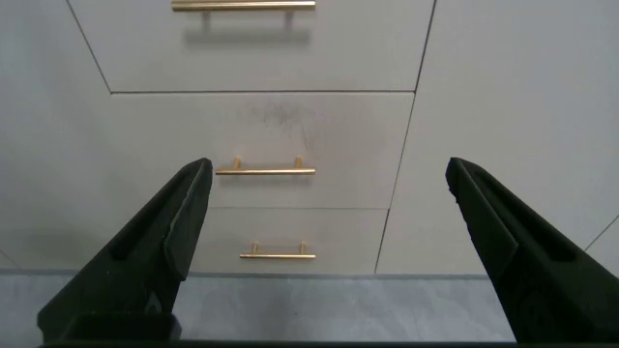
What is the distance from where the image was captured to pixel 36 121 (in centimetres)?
44.6

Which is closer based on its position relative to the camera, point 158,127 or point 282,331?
point 158,127

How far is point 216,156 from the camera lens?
483 millimetres

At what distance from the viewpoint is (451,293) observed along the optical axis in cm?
75.9

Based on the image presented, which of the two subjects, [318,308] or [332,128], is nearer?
[332,128]

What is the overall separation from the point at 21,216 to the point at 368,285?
761 millimetres

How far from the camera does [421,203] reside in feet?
1.873

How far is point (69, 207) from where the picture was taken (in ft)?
1.945

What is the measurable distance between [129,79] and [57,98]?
110 millimetres

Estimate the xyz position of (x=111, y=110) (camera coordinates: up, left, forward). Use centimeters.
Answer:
(8.5, 26.6, 42.7)

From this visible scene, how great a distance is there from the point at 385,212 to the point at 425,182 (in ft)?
0.313

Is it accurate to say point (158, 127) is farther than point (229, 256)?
No

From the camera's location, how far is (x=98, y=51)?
37.0 centimetres

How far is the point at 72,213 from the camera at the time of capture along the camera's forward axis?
0.606m

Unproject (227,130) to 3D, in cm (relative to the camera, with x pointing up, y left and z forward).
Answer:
(6.2, 11.3, 45.0)

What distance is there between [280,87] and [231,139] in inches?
4.44

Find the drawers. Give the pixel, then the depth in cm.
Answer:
(261,126), 44.5 cm

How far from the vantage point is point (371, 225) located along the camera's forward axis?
2.014 feet
